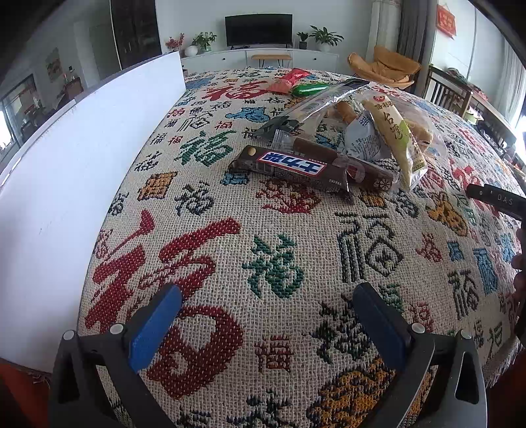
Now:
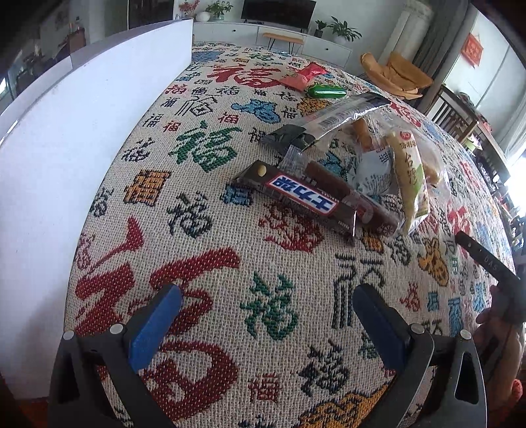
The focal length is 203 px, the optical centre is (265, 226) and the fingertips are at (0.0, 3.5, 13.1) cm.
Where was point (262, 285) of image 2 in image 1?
[263, 245]
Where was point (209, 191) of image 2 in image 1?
[210, 179]
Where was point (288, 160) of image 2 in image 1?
[276, 142]
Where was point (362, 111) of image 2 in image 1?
[342, 94]
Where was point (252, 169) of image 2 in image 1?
[244, 152]
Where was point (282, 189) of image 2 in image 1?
[271, 161]
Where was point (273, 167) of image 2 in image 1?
[262, 148]
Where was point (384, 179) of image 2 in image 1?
[371, 142]
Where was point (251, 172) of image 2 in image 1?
[243, 154]
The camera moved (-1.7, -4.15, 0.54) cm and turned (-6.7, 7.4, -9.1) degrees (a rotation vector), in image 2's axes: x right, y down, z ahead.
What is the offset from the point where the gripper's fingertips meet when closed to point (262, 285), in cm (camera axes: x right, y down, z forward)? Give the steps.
In image 1: (263, 245)
Lens distortion: small
With the camera's turn undone = (263, 245) rotated by (6.7, -7.4, 9.1) degrees = (236, 219)
Shift in y = 219 − 285 = -66 px
Pixels from centre = 219 − 226 = -7 px
Depth = (focal length × move down − pixels from centre × move ahead) / shift = (203 × (-4.15) − (-7) × 0.54) / (-66) = (-842.45 − (-3.78)) / (-66) = -838.67 / (-66) = 12.7 cm
Right of the camera = (x − centre x) × depth / focal length = (262 − 265) × 12.7 / 203 = -0.2 cm
Down from the camera = (y − centre y) × depth / focal length = (285 − 226) × 12.7 / 203 = 3.7 cm
Offset = (right, down, depth) − fingertips = (-0.2, 3.7, 12.7) − (0.0, 3.5, 13.1) = (-0.2, 0.2, -0.4) cm
Between the fingers? yes
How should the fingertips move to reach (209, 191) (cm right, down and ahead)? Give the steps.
In image 1: (210, 179)
Lens distortion: small
With the camera's turn undone = (210, 179) rotated by (6.7, -7.4, 9.1) degrees = (189, 139)
Shift in y = 139 − 191 = -52 px
Pixels from centre = 139 − 226 = -87 px
Depth = (focal length × move down − pixels from centre × move ahead) / shift = (203 × (-4.15) − (-87) × 0.54) / (-52) = (-842.45 − (-46.98)) / (-52) = -795.47 / (-52) = 15.3 cm
Right of the camera ≈ -4.4 cm
Down from the camera ≈ -2.8 cm
Offset = (right, down, depth) − fingertips = (-4.4, -2.8, 15.3) − (0.0, 3.5, 13.1) = (-4.4, -6.3, 2.2) cm
Between the fingers? no
